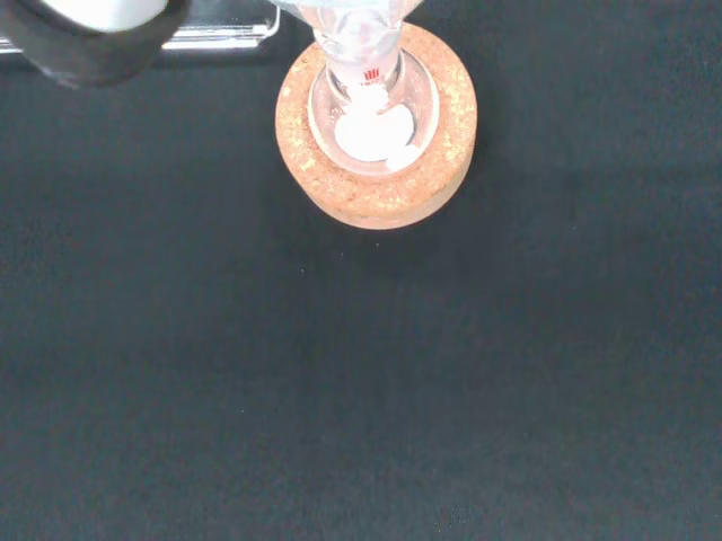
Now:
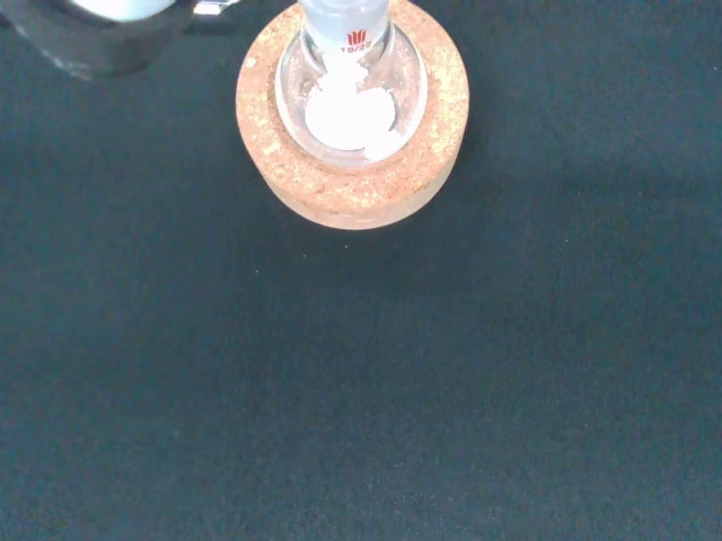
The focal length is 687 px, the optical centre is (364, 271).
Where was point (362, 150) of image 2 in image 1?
[385, 161]
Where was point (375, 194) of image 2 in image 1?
[398, 199]
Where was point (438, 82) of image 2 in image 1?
[448, 97]
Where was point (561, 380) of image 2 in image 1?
[573, 352]
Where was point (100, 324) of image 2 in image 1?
[174, 322]
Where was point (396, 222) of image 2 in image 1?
[419, 221]
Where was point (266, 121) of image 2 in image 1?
[302, 141]
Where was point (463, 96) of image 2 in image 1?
[471, 108]
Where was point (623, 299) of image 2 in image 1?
[627, 278]
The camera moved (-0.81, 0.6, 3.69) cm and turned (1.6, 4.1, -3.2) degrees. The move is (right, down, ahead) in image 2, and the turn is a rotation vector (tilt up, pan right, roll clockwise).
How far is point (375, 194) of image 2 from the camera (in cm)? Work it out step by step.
In image 1: (398, 199)
Lens distortion: small
With the camera's turn undone = (398, 199) rotated by (-1.6, -4.1, 3.2) degrees = (352, 219)
Shift in y = 219 - 194 = 25 px
Pixels from centre = 219 - 271 = -52 px
Depth = (focal length * move down - pixels from centre * move ahead) / shift = (687 * 0.6 - (-52) * 3.69) / 25 = (412.2 - (-191.88)) / 25 = 604.08 / 25 = 24.2 cm
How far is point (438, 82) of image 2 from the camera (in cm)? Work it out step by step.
In image 1: (448, 97)
Lens distortion: small
With the camera's turn undone = (448, 97) rotated by (-1.6, -4.1, 3.2) degrees = (407, 122)
Shift in y = 122 - 82 = 40 px
Pixels from centre = 122 - 271 = -149 px
Depth = (focal length * move down - pixels from centre * move ahead) / shift = (687 * 0.6 - (-149) * 3.69) / 40 = (412.2 - (-549.81)) / 40 = 962.01 / 40 = 24.1 cm
